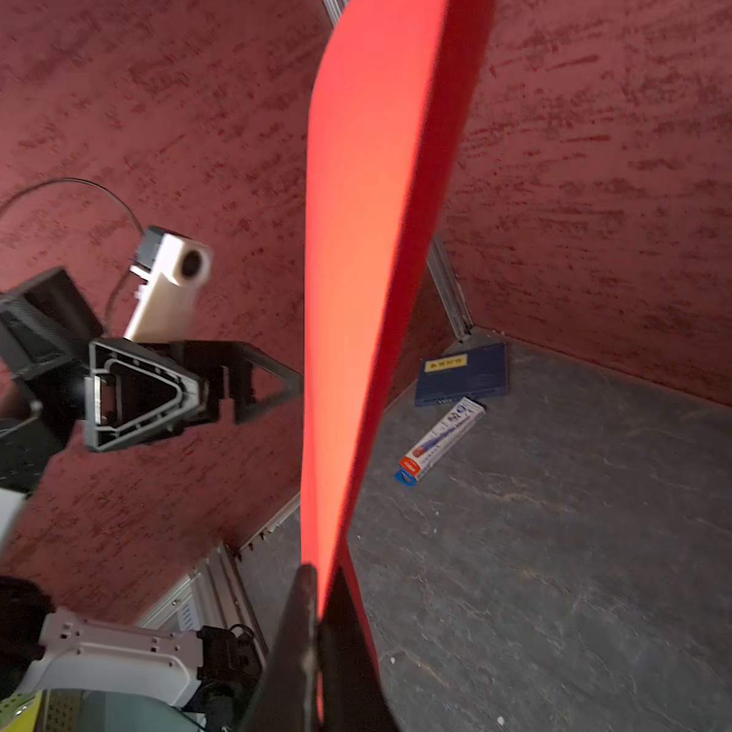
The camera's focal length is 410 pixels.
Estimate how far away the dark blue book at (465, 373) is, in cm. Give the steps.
True size ≈ 18.3 cm
Endpoints: (417, 382), (507, 367)
Apparent size = sqrt((507 - 417)^2 + (382 - 367)^2) = 91 px
Distance from the camera = focal length * true size / apparent size = 410 * 18.3 / 91 = 82.5 cm
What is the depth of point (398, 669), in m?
0.56
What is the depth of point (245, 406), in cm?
34.7
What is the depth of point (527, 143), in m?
0.59
